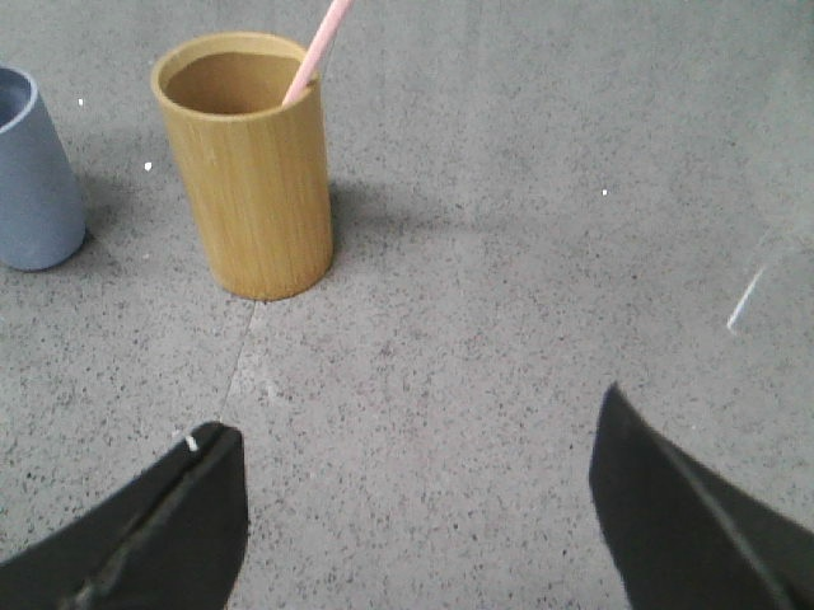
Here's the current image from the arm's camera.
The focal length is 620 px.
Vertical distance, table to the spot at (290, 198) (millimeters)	78
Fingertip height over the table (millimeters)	192
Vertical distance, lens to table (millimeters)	302
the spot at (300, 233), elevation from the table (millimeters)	50
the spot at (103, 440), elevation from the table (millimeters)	0
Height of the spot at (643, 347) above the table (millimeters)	0
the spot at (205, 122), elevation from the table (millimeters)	129
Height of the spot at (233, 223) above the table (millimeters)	65
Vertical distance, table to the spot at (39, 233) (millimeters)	34
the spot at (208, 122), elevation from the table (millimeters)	130
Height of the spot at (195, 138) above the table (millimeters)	119
